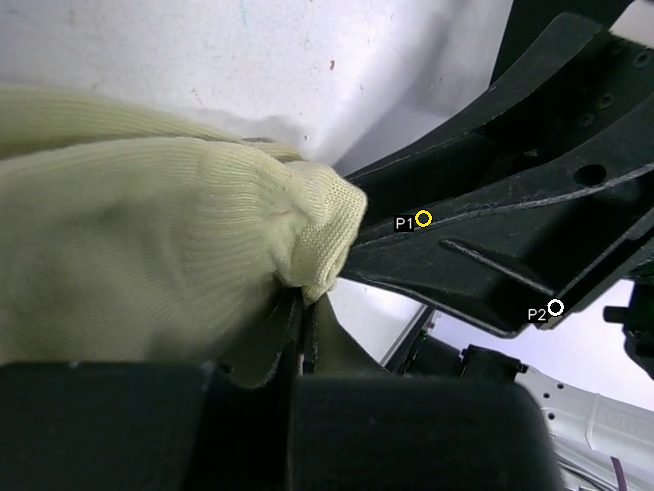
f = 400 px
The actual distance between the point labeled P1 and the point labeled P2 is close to 0.07 m.
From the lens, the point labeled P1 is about 0.12 m away.
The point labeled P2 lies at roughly 0.15 m from the camera.
